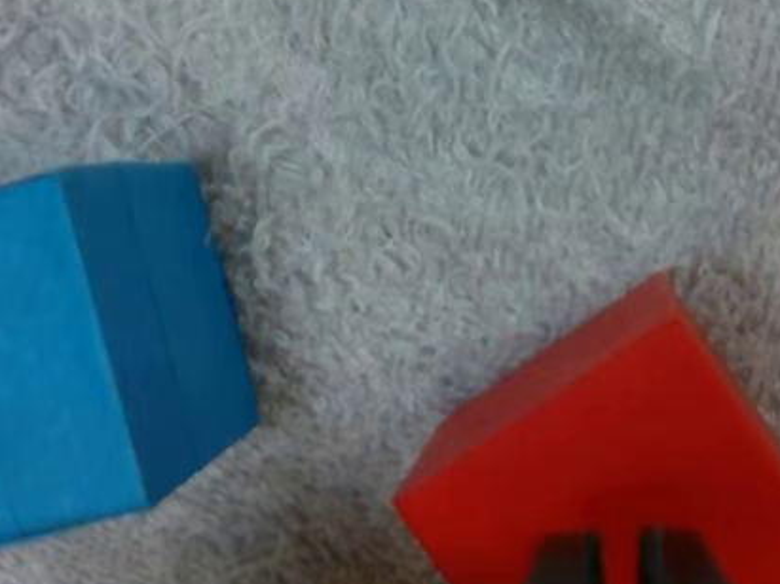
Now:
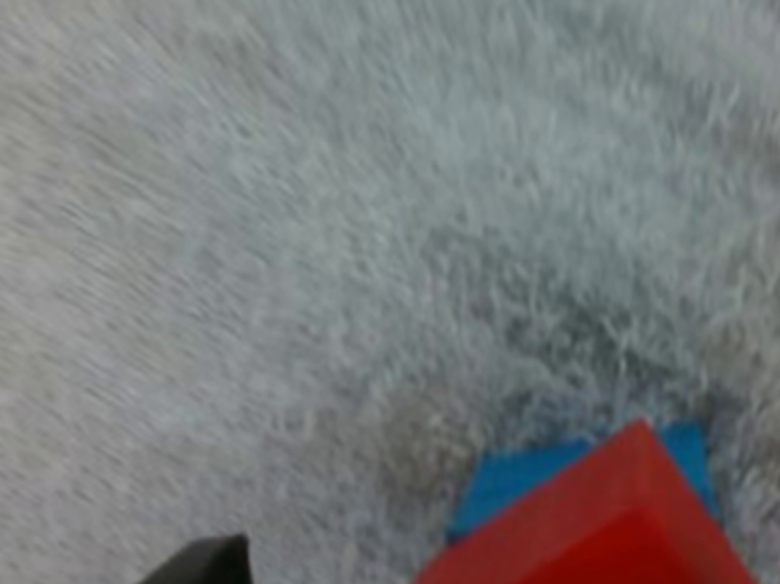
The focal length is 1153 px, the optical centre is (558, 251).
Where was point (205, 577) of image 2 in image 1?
on the gripper
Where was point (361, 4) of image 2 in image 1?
out of view
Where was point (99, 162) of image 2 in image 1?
out of view
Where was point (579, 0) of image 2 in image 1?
out of view
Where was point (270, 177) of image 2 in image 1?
out of view
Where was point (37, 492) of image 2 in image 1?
out of view
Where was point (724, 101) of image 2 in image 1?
out of view
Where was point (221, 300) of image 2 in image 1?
out of view
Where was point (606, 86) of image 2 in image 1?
out of view
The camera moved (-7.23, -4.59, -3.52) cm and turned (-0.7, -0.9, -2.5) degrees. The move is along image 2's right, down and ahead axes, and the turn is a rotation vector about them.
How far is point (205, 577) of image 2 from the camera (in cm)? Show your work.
In image 1: it moves with the camera, so can't triangulate
Depth by eye ≈ 9.9 cm
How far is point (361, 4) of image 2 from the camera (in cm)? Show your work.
In image 1: out of view, so can't triangulate
Depth by eye ≈ 19.0 cm
